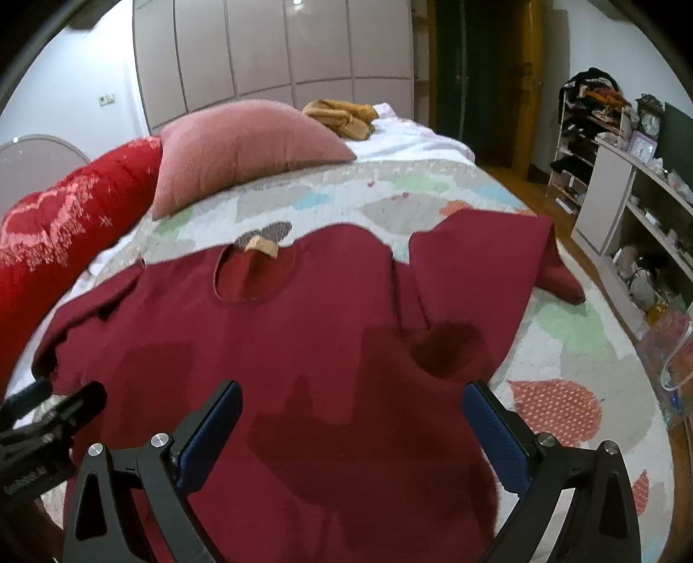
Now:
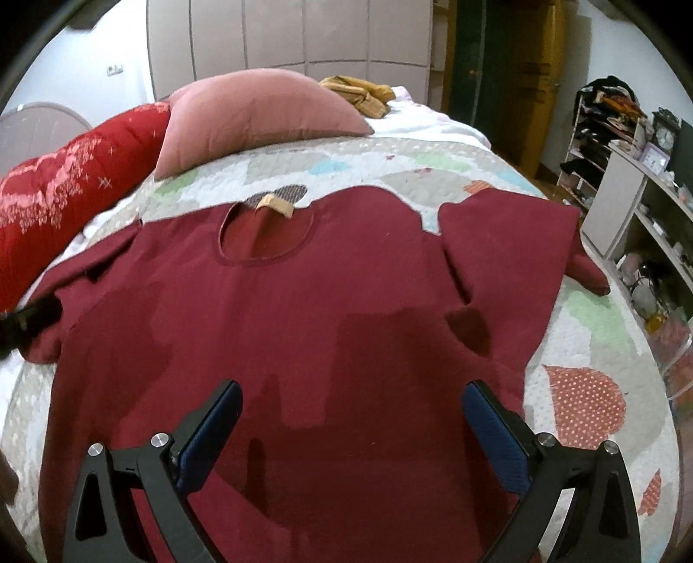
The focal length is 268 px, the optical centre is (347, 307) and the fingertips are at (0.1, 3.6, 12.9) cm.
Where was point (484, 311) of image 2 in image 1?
[447, 336]
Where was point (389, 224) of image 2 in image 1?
[362, 259]
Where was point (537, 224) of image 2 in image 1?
[507, 242]
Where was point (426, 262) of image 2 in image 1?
[396, 293]
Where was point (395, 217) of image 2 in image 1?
[367, 252]
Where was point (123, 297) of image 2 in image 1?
[133, 337]
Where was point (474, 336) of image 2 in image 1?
[436, 361]
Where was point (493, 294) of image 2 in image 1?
[457, 318]
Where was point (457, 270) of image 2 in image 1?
[423, 298]
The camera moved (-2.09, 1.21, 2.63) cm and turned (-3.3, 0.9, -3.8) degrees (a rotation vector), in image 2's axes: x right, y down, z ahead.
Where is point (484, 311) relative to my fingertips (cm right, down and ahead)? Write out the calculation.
Same point in image 1: (447, 336)
Lens distortion: too large to triangulate
Depth by eye ≈ 14.9 cm
Right of the camera ≈ 8.4 cm
Down from the camera ≈ 0.3 cm
From the fingertips = (right, down, depth) − fingertips = (8.4, 0.3, 14.9) − (0.1, 3.6, 12.9) = (8.3, -3.3, 2.0) cm
Between the fingers? no
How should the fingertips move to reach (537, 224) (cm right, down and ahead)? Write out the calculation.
Same point in image 1: (507, 242)
Lens distortion: too large to triangulate
Depth by eye ≈ 20.0 cm
Right of the camera ≈ 18.2 cm
Down from the camera ≈ -7.9 cm
From the fingertips = (right, down, depth) − fingertips = (18.2, -7.9, 20.0) − (0.1, 3.6, 12.9) = (18.1, -11.5, 7.1) cm
Between the fingers? no
